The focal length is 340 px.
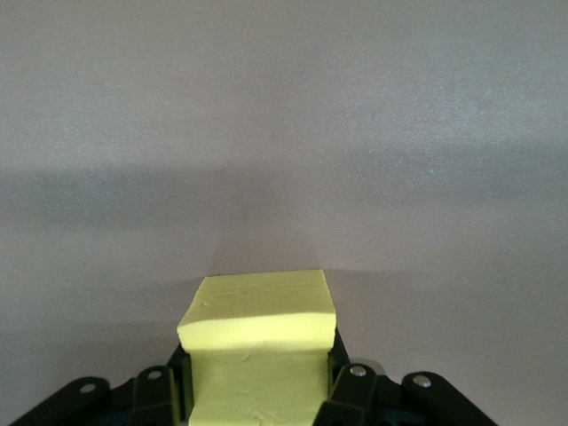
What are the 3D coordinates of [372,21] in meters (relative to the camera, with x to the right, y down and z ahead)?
(0.041, -0.092, 0.163)

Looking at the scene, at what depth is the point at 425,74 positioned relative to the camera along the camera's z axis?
0.17m

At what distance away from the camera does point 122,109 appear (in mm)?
169

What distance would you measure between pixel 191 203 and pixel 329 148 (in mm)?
76

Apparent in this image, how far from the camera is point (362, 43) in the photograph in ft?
0.54

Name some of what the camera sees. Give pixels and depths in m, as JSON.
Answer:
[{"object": "yellow block", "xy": [257, 341], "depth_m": 0.127}]

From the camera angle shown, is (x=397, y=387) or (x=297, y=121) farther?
(x=297, y=121)

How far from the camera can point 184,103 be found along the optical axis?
0.17m

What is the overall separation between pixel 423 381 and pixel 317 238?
0.291 ft

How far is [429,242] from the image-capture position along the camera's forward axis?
0.593ft

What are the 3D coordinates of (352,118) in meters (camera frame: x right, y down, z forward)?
(0.033, -0.048, 0.170)

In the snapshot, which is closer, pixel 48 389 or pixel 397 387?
pixel 397 387

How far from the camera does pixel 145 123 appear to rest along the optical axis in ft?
0.56

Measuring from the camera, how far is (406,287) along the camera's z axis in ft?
0.61

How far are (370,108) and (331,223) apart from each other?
61 millimetres

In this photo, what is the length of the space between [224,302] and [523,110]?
17.2 centimetres

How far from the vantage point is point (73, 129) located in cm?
17.0
